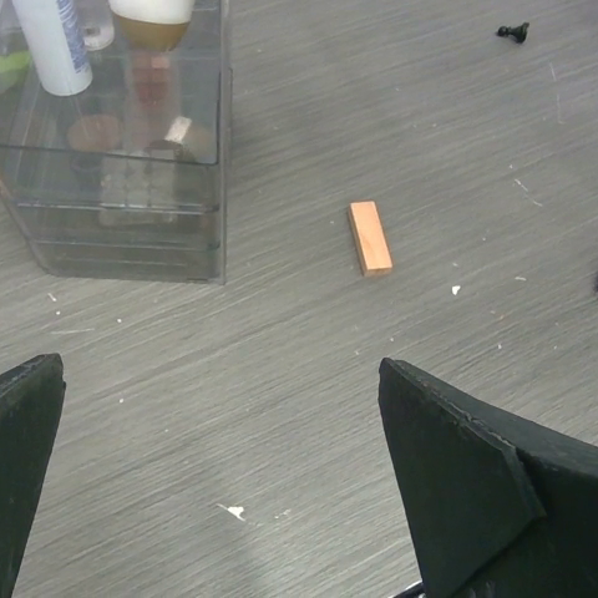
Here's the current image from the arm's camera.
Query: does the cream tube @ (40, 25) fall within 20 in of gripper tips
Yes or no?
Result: Yes.
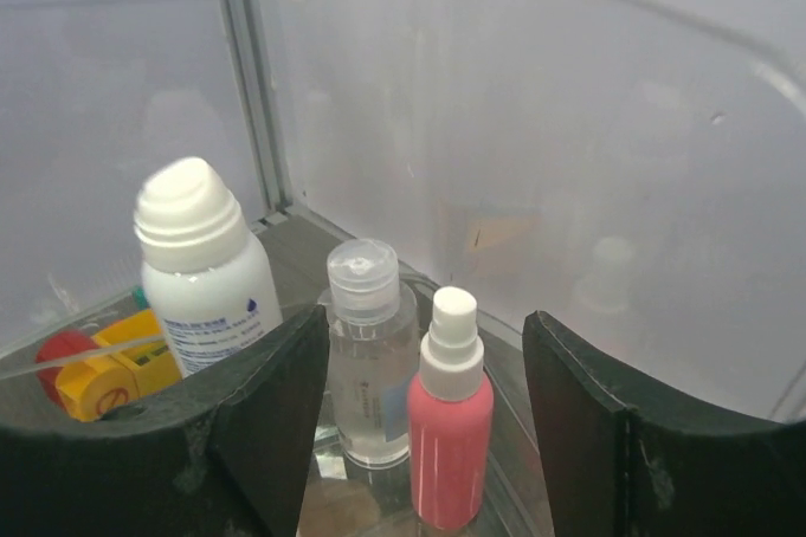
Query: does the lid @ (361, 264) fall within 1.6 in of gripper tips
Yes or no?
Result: No.
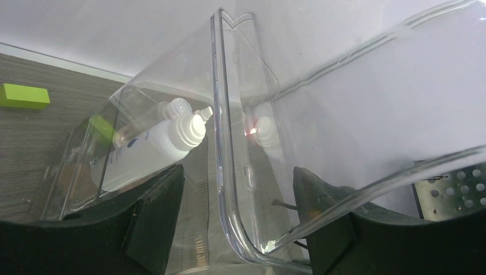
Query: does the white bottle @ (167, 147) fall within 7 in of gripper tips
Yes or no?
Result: Yes.
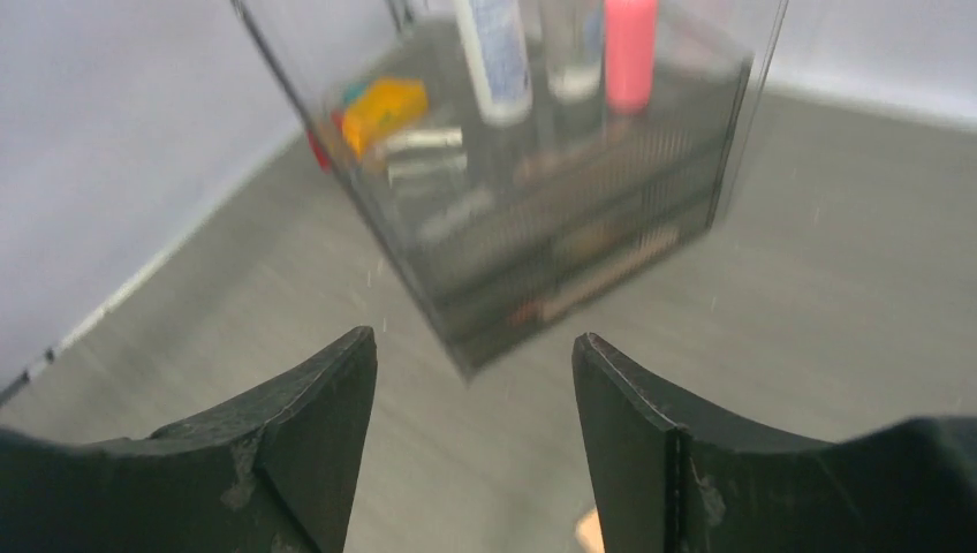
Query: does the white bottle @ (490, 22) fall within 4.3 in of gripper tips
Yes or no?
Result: No.
